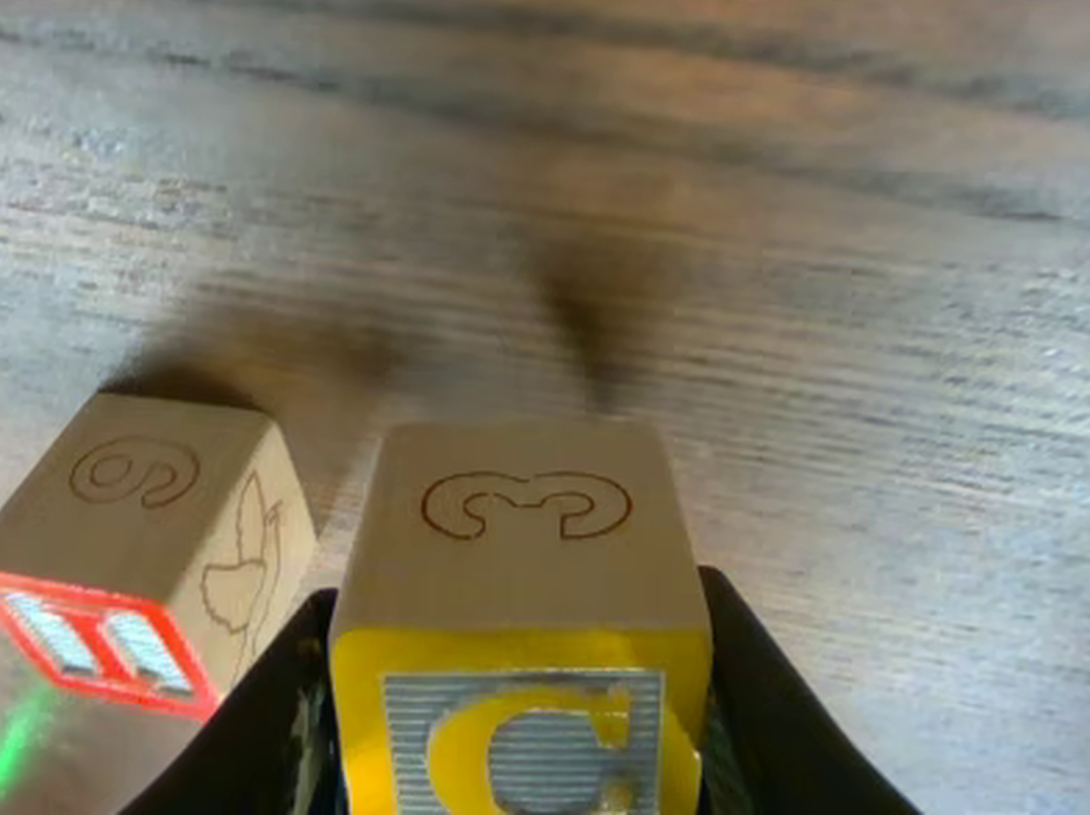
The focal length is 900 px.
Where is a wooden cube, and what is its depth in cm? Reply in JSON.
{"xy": [525, 625], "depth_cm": 7.2}
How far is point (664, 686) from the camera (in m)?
0.073
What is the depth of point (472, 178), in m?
0.089
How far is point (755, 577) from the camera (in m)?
0.120
